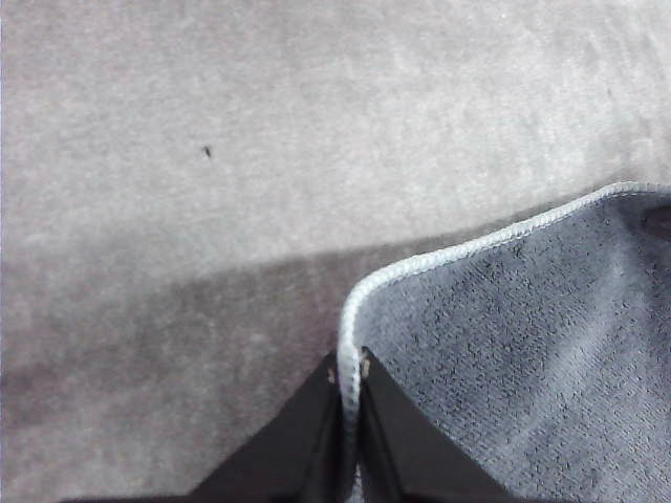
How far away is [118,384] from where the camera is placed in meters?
0.115

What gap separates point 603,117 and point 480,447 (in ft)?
0.588

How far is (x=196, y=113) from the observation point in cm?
13.8

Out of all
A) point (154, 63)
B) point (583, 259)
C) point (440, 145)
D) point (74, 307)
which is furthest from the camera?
point (583, 259)

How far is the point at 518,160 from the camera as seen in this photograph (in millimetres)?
204

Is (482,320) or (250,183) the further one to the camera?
(482,320)

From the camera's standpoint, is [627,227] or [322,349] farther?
[627,227]

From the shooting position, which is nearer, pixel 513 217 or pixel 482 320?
pixel 482 320

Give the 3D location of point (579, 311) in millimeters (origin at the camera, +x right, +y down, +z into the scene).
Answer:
(94, 25, 197)

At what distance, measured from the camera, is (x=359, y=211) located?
0.159 m

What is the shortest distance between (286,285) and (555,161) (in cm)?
14.4

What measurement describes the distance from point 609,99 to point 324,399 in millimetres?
236

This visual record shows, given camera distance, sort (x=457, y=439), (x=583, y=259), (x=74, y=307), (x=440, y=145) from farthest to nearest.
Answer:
(x=583, y=259) → (x=440, y=145) → (x=457, y=439) → (x=74, y=307)

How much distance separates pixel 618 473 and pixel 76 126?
221 millimetres

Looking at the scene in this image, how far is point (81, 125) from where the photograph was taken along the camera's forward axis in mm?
122

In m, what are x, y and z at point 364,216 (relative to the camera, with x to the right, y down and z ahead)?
(0.005, -0.012, 0.160)

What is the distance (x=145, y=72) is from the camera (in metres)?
0.132

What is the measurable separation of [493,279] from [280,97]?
0.101 m

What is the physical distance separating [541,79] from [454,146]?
73mm

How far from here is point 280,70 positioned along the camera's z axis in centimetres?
15.4

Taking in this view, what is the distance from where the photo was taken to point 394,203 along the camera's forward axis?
0.167m

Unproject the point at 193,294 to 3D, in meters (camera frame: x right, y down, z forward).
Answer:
(-0.042, 0.012, 0.128)

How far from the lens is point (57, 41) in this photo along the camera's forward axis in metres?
0.123
